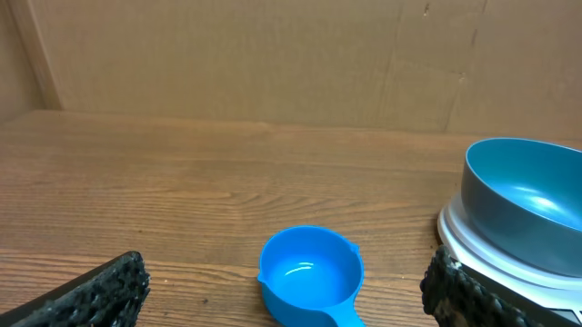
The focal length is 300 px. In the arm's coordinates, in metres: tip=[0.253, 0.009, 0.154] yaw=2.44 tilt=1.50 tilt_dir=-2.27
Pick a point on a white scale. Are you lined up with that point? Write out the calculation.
White scale: pixel (552, 290)
Where the gripper would land if it went straight down: below the image
Error right in the image ≈ 0.242 m
Error up in the image ≈ 0.107 m
Image right, in the arm's axes = (cos(yaw), sin(yaw)) = (cos(2.44), sin(2.44)) = (-0.764, 0.645)
Image up, in the arm's axes = (-sin(yaw), cos(yaw)) = (-0.645, -0.764)
Move = error right × image right + error up × image up = 0.242 × (-0.764, 0.645) + 0.107 × (-0.645, -0.764) = (-0.254, 0.074) m
Goal = tip + move = (0.253, 0.009) + (-0.254, 0.074) = (-0.001, 0.083) m
Distance to move = √((-0.254)² + 0.074²) = 0.265 m
Lined up (within 0.02 m)? 0.265 ≥ 0.02, so no
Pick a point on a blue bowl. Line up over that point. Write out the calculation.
Blue bowl: pixel (522, 173)
Where the gripper would land if it went straight down: below the image
Error right in the image ≈ 0.282 m
Error up in the image ≈ 0.235 m
Image right, in the arm's axes = (cos(yaw), sin(yaw)) = (cos(2.44), sin(2.44)) = (-0.764, 0.645)
Image up, in the arm's axes = (-sin(yaw), cos(yaw)) = (-0.645, -0.764)
Move = error right × image right + error up × image up = 0.282 × (-0.764, 0.645) + 0.235 × (-0.645, -0.764) = (-0.367, 0.002) m
Goal = tip + move = (0.253, 0.009) + (-0.367, 0.002) = (-0.114, 0.011) m
Distance to move = √((-0.367)² + 0.002²) = 0.367 m
Lined up already (within 0.02 m)? 0.367 ≥ 0.02, so no
